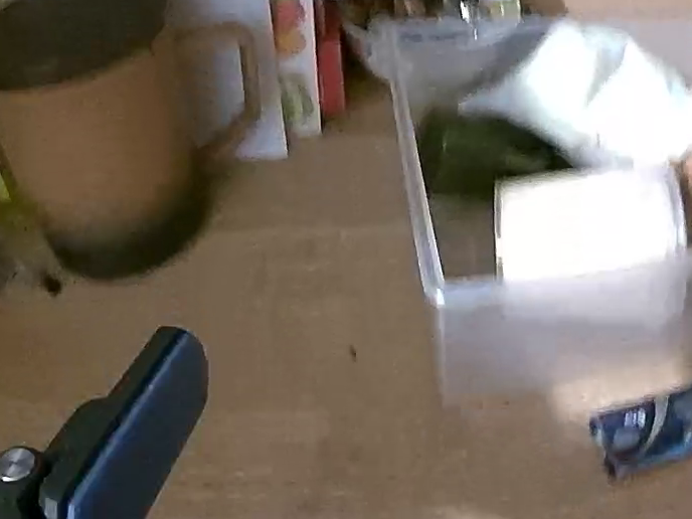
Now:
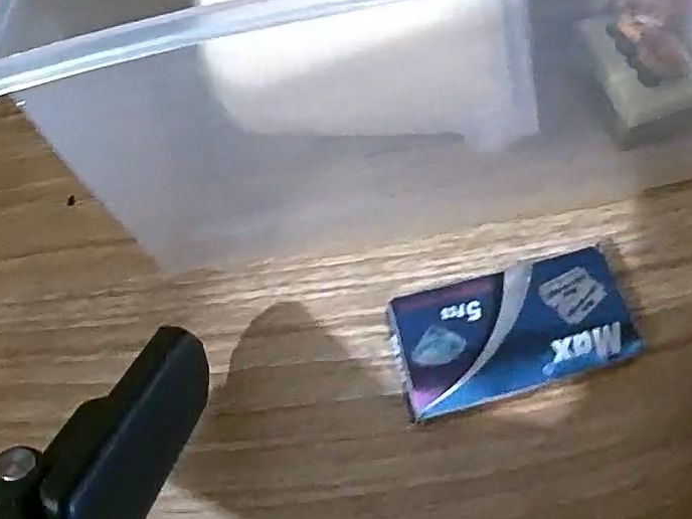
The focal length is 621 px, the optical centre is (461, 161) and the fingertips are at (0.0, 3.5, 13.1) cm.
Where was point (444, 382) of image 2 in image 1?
[627, 458]
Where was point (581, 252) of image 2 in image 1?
out of view
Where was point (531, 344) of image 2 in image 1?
[672, 436]
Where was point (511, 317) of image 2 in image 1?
[660, 422]
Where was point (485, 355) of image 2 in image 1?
[648, 443]
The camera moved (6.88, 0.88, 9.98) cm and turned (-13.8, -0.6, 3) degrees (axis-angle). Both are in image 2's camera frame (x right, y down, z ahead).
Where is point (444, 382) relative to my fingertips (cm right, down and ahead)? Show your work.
Match in image 1: (627, 458)
Lens distortion: too large to triangulate
Estimated depth ~ 11.4 cm
Right of the camera ~ -0.3 cm
Down from the camera ~ 4.3 cm
Offset = (right, down, depth) - fingertips = (-0.3, 4.3, 11.4) - (0.0, 3.5, 13.1) = (-0.3, 0.8, -1.7) cm
Between the fingers? yes
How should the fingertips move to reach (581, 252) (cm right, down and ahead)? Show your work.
Match in image 1: out of view, so can't triangulate
Estimated depth ~ 13.1 cm
Right of the camera = (x - centre x) * depth / focal length = (581 - 461) * 13.1 / 621 = 2.5 cm
Down from the camera = (y - centre y) * depth / focal length = (252 - 161) * 13.1 / 621 = 1.9 cm
Offset = (right, down, depth) - fingertips = (2.5, 1.9, 13.1) - (0.0, 3.5, 13.1) = (2.5, -1.6, 0.0) cm
Between the fingers? maybe
